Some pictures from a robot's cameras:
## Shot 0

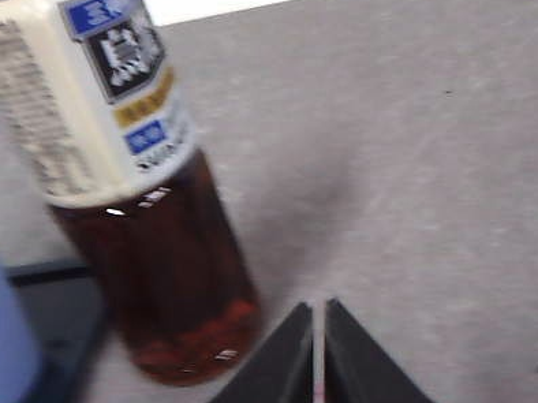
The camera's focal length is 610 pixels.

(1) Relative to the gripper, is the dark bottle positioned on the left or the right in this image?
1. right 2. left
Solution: 2. left
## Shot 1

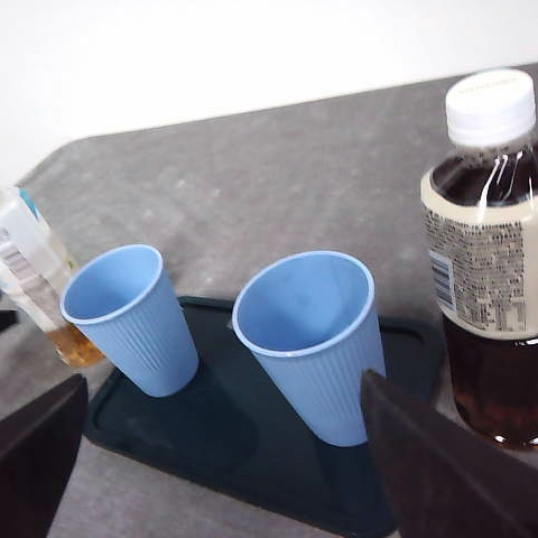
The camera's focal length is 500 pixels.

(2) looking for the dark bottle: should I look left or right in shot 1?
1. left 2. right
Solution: 2. right
